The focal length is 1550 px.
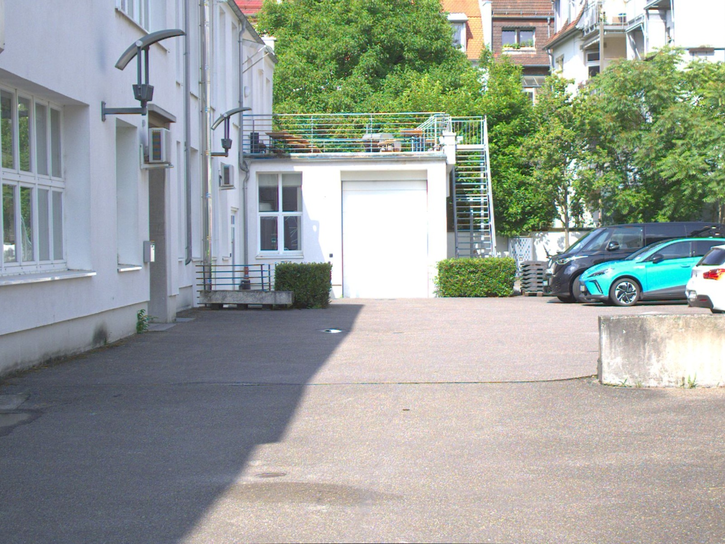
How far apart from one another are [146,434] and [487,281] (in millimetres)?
30238

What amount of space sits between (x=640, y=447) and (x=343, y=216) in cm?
3334

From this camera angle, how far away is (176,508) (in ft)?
28.8

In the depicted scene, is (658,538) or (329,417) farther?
(329,417)

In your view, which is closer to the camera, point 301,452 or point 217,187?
point 301,452

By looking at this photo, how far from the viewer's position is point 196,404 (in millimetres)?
14029

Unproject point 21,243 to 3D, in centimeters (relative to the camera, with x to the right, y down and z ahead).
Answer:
(-380, -32, 1728)

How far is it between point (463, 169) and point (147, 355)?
31227 mm

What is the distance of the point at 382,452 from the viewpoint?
437 inches

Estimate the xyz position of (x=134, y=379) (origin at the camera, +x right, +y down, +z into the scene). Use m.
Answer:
(-2.31, 1.08, 15.76)

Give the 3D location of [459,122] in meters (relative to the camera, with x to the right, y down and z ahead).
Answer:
(2.88, -4.42, 46.13)

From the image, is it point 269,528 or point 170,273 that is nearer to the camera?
point 269,528

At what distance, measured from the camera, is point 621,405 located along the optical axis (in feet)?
44.0

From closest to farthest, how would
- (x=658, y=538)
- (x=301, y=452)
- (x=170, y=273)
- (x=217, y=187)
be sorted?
(x=658, y=538)
(x=301, y=452)
(x=170, y=273)
(x=217, y=187)

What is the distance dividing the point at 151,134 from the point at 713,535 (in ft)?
57.5

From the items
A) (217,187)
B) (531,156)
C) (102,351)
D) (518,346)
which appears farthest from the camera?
(531,156)

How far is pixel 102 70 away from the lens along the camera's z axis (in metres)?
20.0

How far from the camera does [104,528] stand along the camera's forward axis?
8.11m

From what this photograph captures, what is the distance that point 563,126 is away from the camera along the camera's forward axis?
55526mm

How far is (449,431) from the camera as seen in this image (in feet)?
39.2

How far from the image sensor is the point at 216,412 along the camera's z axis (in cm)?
1340

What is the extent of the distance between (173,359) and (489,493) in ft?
31.7

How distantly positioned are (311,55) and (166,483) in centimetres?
6292
